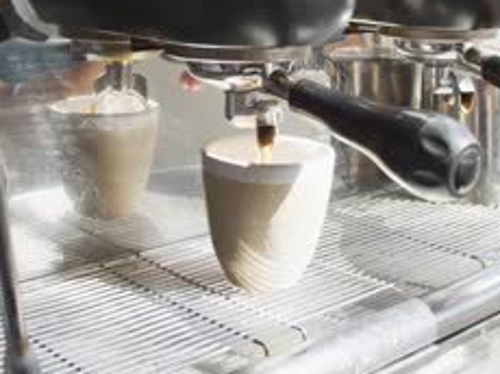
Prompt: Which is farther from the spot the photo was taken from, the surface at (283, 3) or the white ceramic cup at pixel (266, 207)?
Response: the white ceramic cup at pixel (266, 207)

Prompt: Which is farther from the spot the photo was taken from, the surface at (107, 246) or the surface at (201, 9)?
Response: the surface at (107, 246)

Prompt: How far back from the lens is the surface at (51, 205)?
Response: 877 mm

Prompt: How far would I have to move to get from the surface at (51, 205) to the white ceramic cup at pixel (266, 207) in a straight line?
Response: 148 mm

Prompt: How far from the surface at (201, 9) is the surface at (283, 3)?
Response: 39 mm

